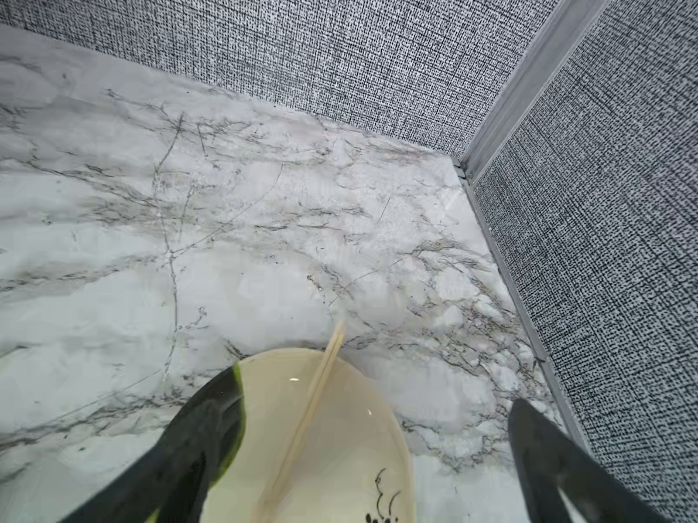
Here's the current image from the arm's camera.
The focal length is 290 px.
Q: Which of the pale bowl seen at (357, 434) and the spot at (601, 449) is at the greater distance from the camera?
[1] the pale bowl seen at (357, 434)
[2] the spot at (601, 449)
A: 2
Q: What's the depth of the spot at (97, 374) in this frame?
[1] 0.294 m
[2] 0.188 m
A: 2
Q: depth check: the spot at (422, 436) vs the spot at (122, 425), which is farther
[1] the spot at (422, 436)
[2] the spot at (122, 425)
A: 1
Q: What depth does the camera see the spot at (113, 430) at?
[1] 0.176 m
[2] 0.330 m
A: 1
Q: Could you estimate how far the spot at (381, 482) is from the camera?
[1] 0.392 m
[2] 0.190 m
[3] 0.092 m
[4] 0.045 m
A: 2
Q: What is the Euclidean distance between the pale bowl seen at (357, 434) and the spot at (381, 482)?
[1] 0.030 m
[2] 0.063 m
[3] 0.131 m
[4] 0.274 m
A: 1
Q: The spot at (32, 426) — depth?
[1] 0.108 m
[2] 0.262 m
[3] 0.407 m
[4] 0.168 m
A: 4
